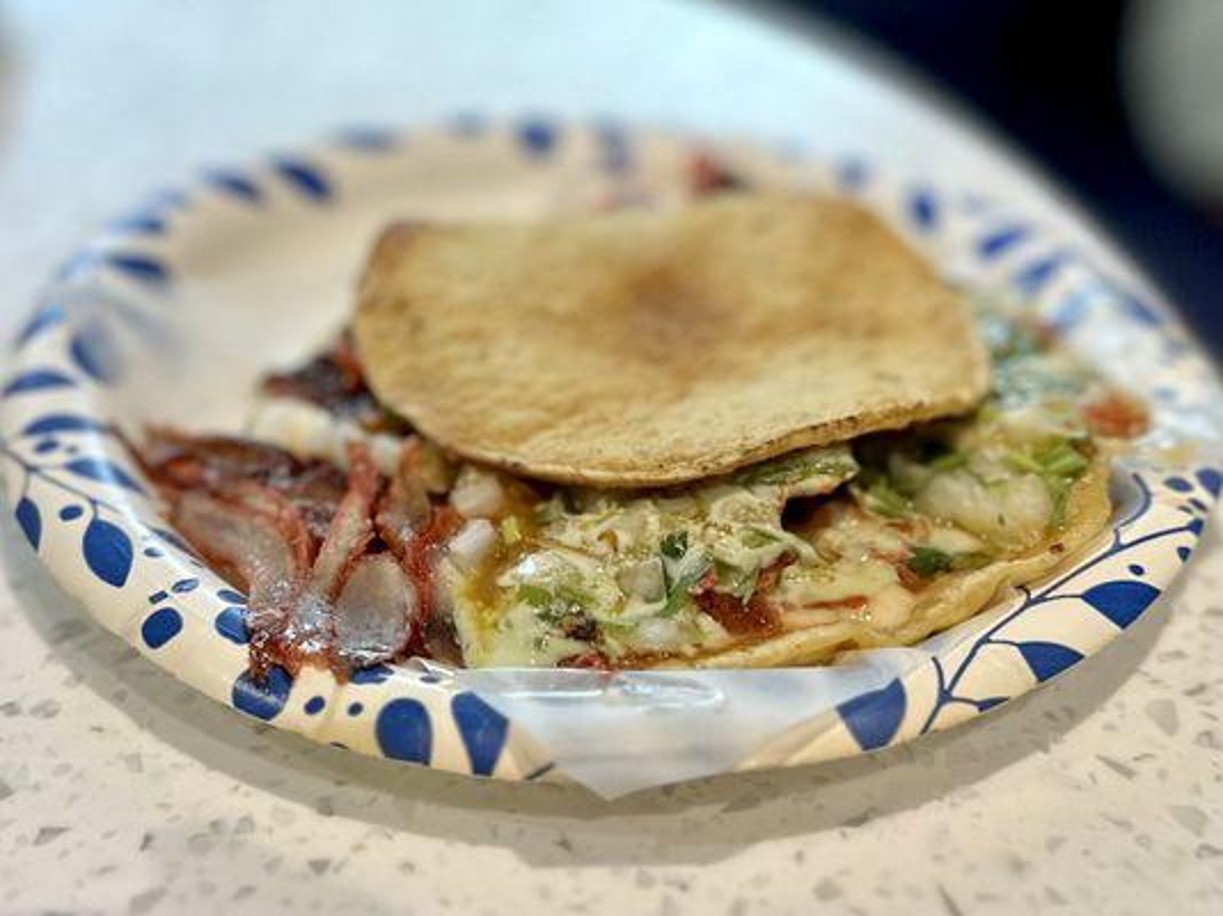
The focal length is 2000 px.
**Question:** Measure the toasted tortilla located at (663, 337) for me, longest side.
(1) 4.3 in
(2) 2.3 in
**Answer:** (1) 4.3 in

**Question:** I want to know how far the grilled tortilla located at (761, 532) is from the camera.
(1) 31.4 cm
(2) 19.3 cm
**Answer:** (1) 31.4 cm

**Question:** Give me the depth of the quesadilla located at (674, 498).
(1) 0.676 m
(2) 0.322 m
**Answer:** (2) 0.322 m

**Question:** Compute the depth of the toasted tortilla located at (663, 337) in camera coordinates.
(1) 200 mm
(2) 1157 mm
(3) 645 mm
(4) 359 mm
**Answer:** (4) 359 mm

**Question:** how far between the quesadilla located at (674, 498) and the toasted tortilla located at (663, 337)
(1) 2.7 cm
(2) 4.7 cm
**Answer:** (2) 4.7 cm

